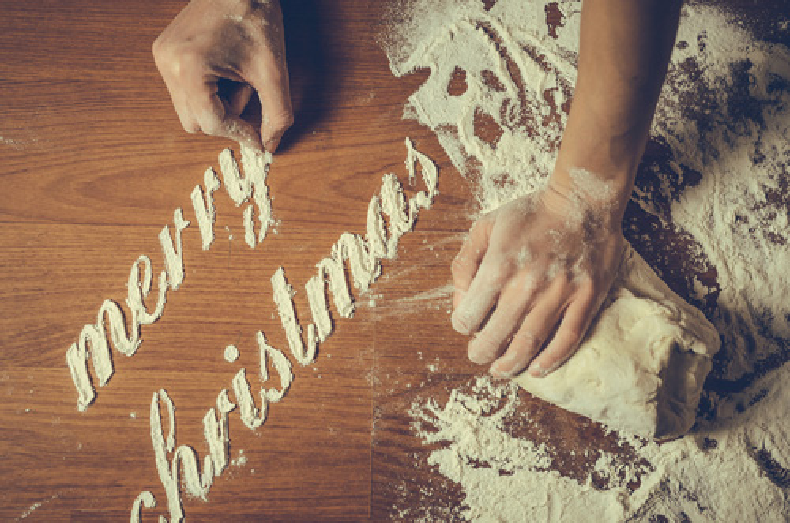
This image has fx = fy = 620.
Would you mind estimating how wide the raw dough is, in cm? No need to be exact.
Answer: About 11 centimetres.
